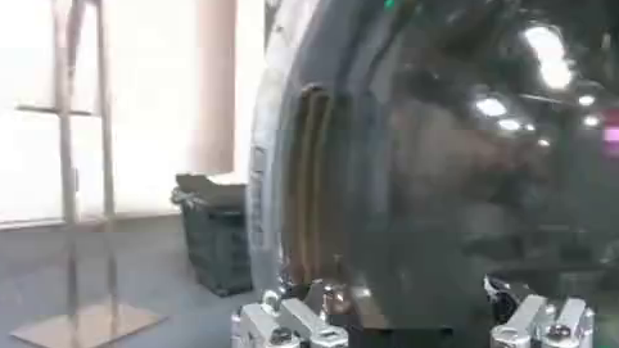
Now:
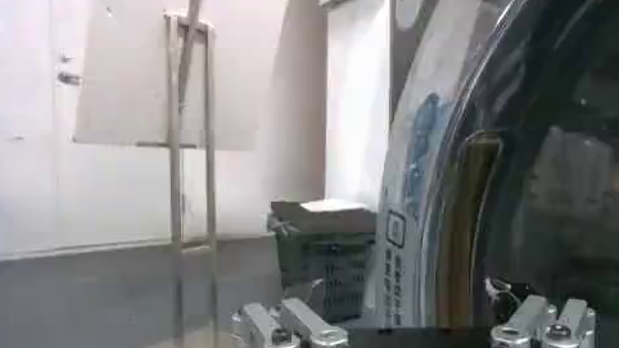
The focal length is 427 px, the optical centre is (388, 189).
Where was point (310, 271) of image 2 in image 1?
[216, 242]
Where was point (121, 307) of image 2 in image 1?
[2, 287]
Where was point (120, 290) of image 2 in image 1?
[0, 271]
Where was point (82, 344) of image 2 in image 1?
out of view
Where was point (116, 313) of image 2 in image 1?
out of view
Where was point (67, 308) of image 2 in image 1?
out of view
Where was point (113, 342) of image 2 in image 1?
out of view
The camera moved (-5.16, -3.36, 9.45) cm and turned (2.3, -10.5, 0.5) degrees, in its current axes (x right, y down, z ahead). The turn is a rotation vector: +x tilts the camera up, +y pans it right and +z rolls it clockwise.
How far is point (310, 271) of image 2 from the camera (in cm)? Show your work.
Match in image 1: (216, 242)
Lens distortion: small
With the camera's turn undone = (216, 242) rotated by (-2.3, 10.5, -0.5) degrees = (301, 257)
Parallax in y = 257 - 271 = -14 px
Pixels from centre = 257 - 189 = 68 px
Depth = (focal length * move down - pixels from centre * move ahead) / parallax = (427 * (-3.36) - 68 * 9.45) / (-14) = (-1434.72 - 642.6) / (-14) = -2077.32 / (-14) = 148.4 cm
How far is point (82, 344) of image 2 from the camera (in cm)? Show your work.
Match in image 1: out of view, so can't triangulate
Depth ~ 142.0 cm
